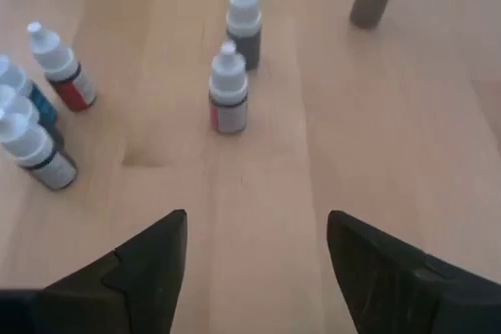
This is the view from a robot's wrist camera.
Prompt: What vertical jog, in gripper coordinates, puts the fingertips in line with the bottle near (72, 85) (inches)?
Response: Up by 1.7 inches.

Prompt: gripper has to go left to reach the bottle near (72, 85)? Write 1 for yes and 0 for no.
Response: 1

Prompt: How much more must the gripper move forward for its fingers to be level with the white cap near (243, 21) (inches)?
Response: 3.1 inches.

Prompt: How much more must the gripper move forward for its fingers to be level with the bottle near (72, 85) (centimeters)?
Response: 7.2 centimeters.

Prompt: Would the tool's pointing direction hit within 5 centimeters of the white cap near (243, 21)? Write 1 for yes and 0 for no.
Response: 0

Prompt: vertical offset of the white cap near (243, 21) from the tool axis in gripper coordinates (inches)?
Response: Up by 2.8 inches.

